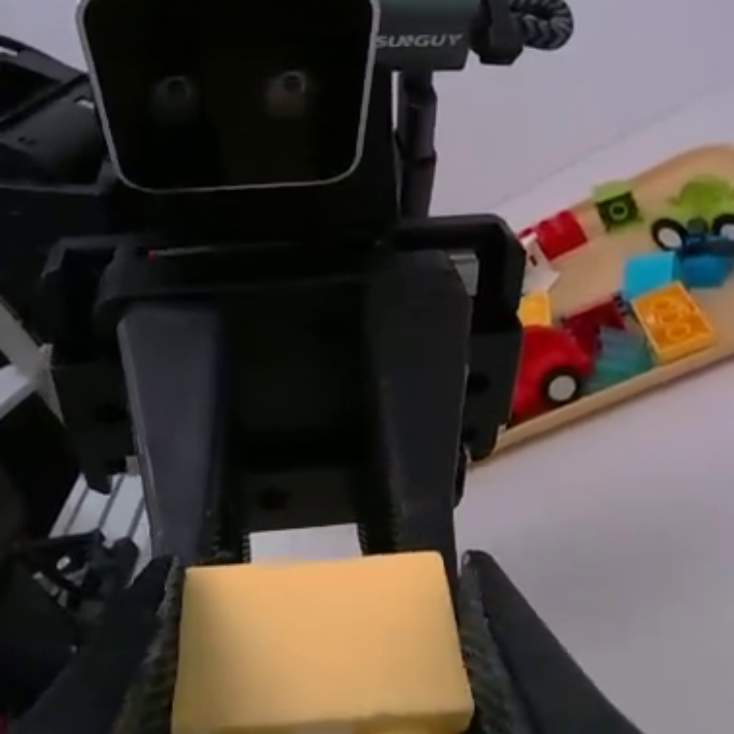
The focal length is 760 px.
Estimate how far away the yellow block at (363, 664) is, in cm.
8.0
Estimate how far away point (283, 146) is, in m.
0.132
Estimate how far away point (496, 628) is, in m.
0.073
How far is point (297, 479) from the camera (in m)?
0.166
